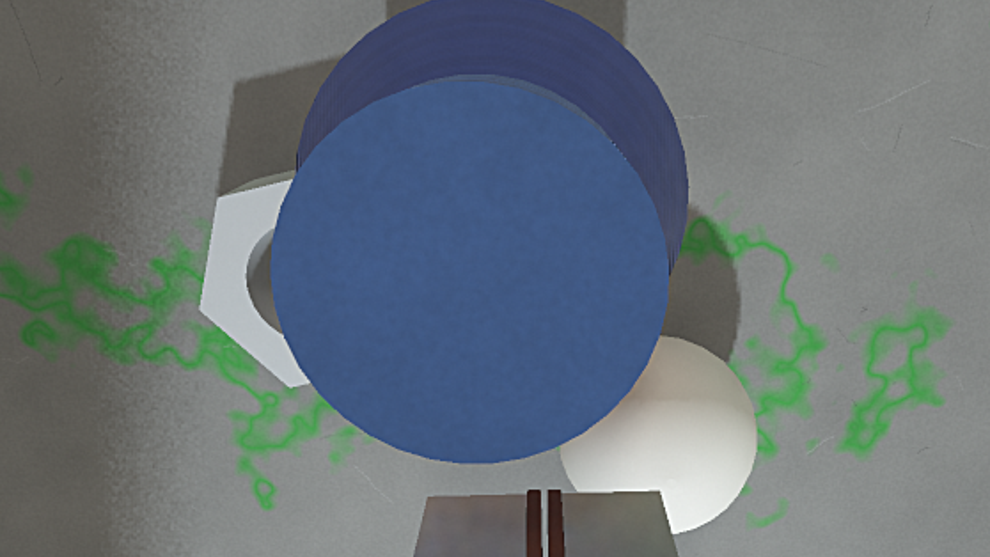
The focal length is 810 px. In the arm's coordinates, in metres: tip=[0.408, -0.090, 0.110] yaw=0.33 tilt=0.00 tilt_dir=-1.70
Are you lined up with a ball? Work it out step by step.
Ball: at (673, 437)
Going straight down, the gripper lands at: (541, 335)
Gap right in the image: about 0.023 m
Gap up in the image: about -0.006 m
Image right, in the arm's axes = (cos(yaw), sin(yaw)) = (cos(0.33), sin(0.33)) = (0.946, 0.324)
Image up, in the arm's axes = (-sin(yaw), cos(yaw)) = (-0.324, 0.946)
Move = gap right * image right + gap up * image up = 0.023 * (0.946, 0.324) + (-0.006) * (-0.324, 0.946) = (0.024, 0.002) m
Goal = tip + move = (0.408, -0.090) + (0.024, 0.002) = (0.432, -0.088) m
Length of the move = sqrt(0.024^2 + 0.002^2) = 0.024 m
Lined up (within 0.02 m)? 0.024 >= 0.02, so no
